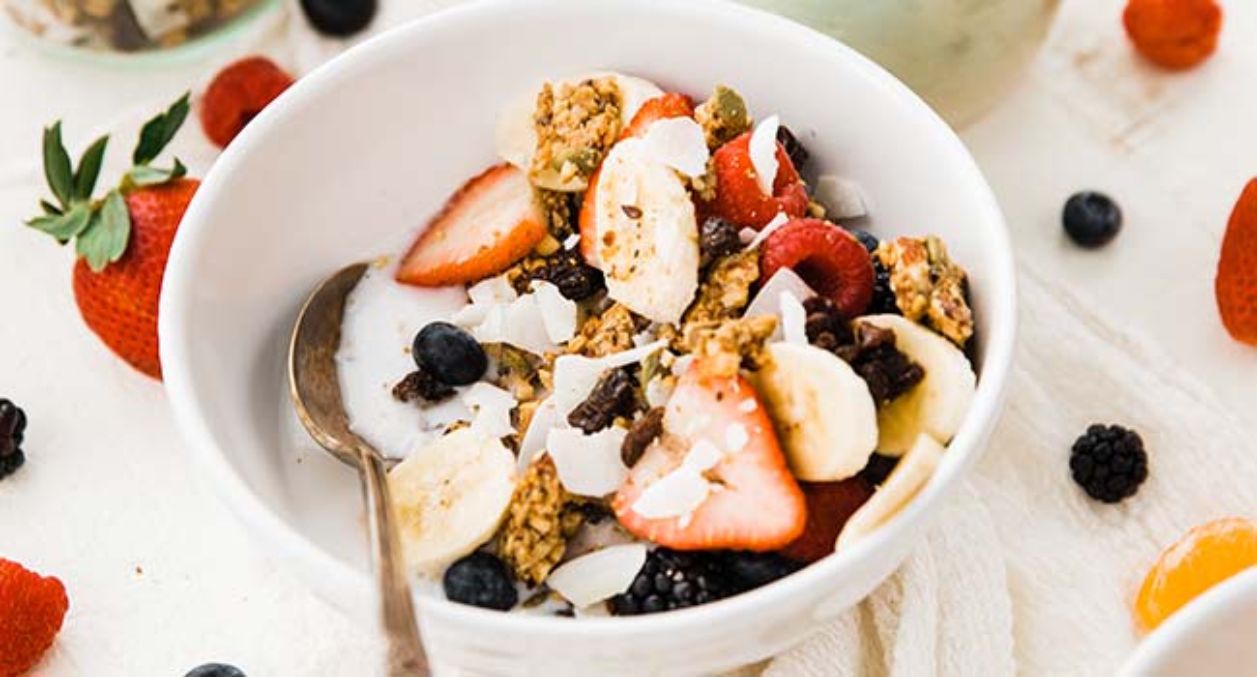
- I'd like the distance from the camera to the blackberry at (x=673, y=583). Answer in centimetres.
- 47.8 cm
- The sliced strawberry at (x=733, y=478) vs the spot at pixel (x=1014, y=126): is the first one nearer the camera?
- Yes
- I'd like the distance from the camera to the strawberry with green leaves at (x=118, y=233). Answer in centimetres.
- 57.2 cm
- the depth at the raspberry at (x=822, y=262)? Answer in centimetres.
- 50.7 cm
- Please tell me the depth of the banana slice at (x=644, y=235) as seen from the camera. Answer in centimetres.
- 51.5 cm
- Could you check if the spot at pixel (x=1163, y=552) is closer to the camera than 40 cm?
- No
